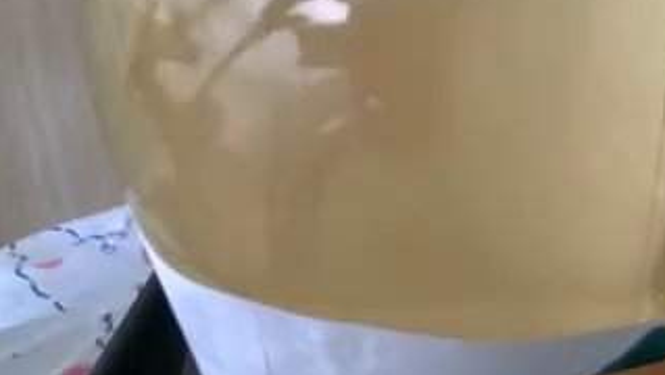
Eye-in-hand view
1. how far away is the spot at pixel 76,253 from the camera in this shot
11.2 inches
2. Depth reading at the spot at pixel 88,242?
11.4 inches
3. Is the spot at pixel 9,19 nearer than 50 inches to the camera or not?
yes
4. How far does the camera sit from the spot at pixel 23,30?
20.1 inches
